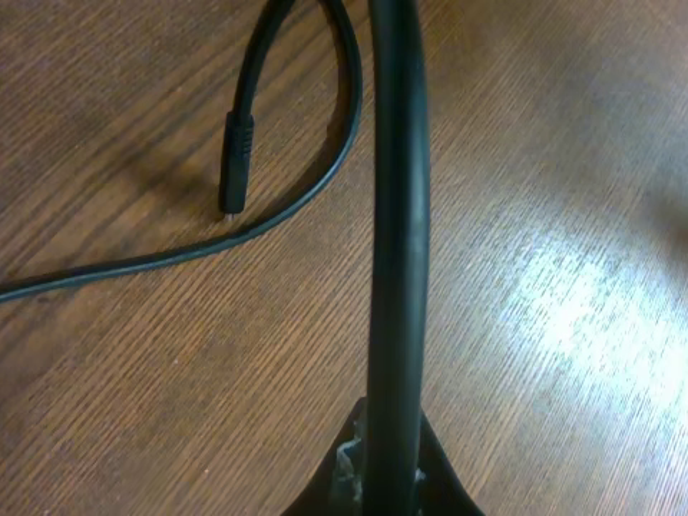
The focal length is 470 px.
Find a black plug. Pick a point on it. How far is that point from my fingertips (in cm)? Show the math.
Where the fingertips would meet: pixel (392, 424), depth ≈ 9.5 cm
Black plug: pixel (238, 131), depth ≈ 18.6 cm
Forward = object depth - fingertip depth = 18.6 - 9.5 = 9.1 cm
Right of the fingertips ≈ -6.2 cm
Down from the fingertips ≈ -8.5 cm
Distance = sqrt(forward^2 + right^2 + down^2) = sqrt(9.1^2 + (-6.2)^2 + (-8.5)^2) = 13.9 cm
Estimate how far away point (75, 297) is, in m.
0.16
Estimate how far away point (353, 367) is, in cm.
19.4
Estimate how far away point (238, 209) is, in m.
0.19
